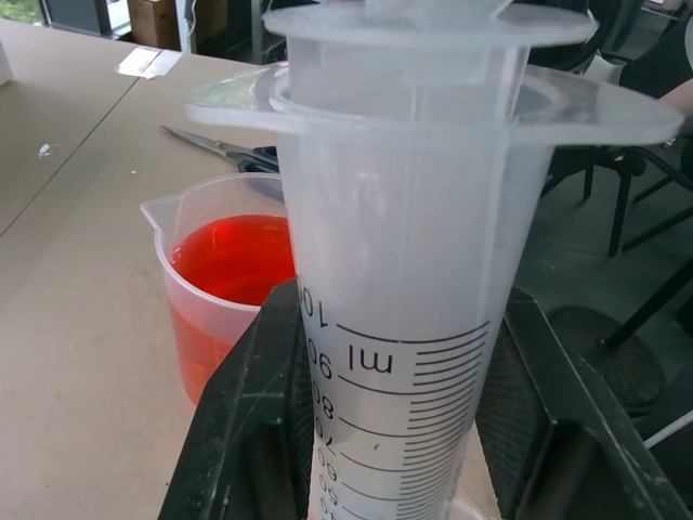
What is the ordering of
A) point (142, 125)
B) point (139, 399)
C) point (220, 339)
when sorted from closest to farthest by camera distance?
point (220, 339)
point (139, 399)
point (142, 125)

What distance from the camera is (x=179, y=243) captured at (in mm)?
189

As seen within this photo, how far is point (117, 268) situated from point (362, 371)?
0.261m

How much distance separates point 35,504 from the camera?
17.2cm

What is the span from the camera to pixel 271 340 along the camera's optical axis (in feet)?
0.219

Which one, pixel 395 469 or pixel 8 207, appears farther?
pixel 8 207

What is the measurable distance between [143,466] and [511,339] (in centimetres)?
18.9

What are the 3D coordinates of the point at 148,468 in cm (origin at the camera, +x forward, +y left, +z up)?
(19.0, 9.0, -9.3)

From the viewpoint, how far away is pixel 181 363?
196 mm

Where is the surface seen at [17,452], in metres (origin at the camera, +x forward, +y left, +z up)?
(0.185, 0.145, -0.084)

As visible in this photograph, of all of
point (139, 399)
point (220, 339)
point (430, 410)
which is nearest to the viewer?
point (430, 410)

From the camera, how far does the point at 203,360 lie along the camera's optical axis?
17.6 cm

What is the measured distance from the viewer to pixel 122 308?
0.254 m

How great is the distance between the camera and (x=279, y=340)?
2.63 inches

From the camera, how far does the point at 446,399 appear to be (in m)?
0.066

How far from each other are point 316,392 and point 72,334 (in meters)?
0.218

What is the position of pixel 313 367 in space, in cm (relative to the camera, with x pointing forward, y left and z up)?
(7.0, 0.6, -1.7)

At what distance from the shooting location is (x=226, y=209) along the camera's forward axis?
208mm

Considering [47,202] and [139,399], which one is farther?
[47,202]

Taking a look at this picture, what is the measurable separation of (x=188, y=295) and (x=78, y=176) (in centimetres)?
25.1

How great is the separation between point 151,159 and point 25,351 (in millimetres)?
194

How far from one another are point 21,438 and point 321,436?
7.35 inches

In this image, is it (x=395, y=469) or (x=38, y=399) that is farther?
(x=38, y=399)
